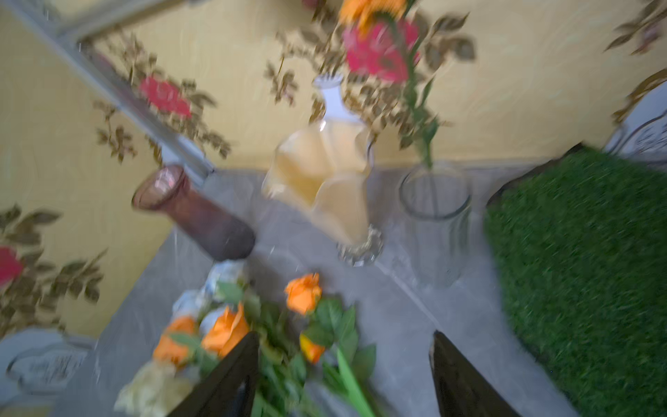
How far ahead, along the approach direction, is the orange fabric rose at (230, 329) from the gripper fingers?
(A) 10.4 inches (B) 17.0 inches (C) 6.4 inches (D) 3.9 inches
C
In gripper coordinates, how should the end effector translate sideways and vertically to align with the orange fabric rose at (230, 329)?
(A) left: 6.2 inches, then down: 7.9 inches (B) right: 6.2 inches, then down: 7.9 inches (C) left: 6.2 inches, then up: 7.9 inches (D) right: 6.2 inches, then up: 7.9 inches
A
